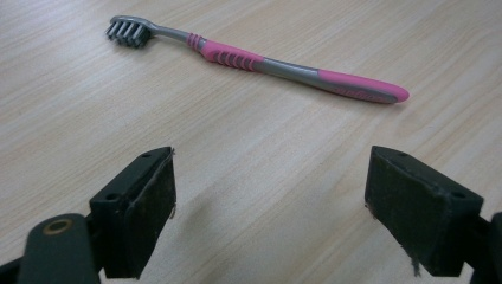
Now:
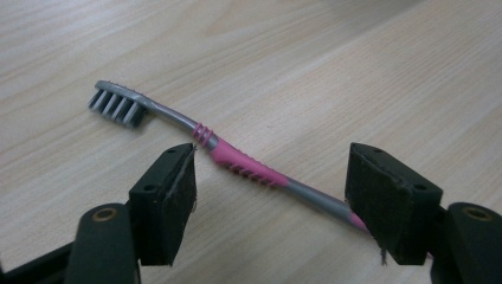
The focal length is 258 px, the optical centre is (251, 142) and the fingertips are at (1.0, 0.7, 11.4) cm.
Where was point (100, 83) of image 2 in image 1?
[114, 18]
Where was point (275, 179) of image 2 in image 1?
[254, 58]
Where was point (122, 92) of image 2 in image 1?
[131, 20]
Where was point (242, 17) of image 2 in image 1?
out of view
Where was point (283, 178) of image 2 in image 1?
[260, 57]
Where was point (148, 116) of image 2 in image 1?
[153, 40]
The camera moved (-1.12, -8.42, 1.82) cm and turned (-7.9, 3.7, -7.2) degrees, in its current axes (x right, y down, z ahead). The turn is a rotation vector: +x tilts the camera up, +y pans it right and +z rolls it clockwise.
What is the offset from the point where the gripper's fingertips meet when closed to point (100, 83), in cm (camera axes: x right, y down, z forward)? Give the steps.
Match in image 1: (114, 18)
Lens distortion: small
Corrected for the turn = (114, 18) rotated by (7.9, -3.7, 7.2) degrees = (100, -55)
Disparity in y = -55 - 83 = -138 px
Pixels from centre = -55 - 142 = -197 px
Depth = (focal length × move down - pixels from centre × move ahead) / disparity = (258 × (-8.42) - (-197) × 1.82) / (-138) = (-2172.36 - (-358.54)) / (-138) = -1813.82 / (-138) = 13.1 cm
Right of the camera = (x - centre x) × depth / focal length = (100 - 251) × 13.1 / 258 = -7.7 cm
Down from the camera = (y - centre y) × depth / focal length = (83 - 142) × 13.1 / 258 = -3.0 cm
From the fingertips = (right, down, depth) - fingertips = (-7.7, -3.0, 13.1) - (1.0, 0.7, 11.4) = (-8.7, -3.7, 1.7) cm
Between the fingers? no
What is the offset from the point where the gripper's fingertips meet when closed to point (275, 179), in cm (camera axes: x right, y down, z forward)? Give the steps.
Match in image 1: (254, 58)
Lens distortion: small
Corrected for the turn = (254, 58) rotated by (7.9, -3.7, 7.2) degrees = (250, 17)
Disparity in y = 17 - 179 = -162 px
Pixels from centre = 17 - 142 = -125 px
Depth = (focal length × move down - pixels from centre × move ahead) / disparity = (258 × (-8.42) - (-125) × 1.82) / (-162) = (-2172.36 - (-227.5)) / (-162) = -1944.86 / (-162) = 12.0 cm
Right of the camera = (x - centre x) × depth / focal length = (275 - 251) × 12.0 / 258 = 1.1 cm
Down from the camera = (y - centre y) × depth / focal length = (179 - 142) × 12.0 / 258 = 1.7 cm
From the fingertips = (right, down, depth) - fingertips = (1.1, 1.7, 12.0) - (1.0, 0.7, 11.4) = (0.1, 1.0, 0.6) cm
Between the fingers? maybe
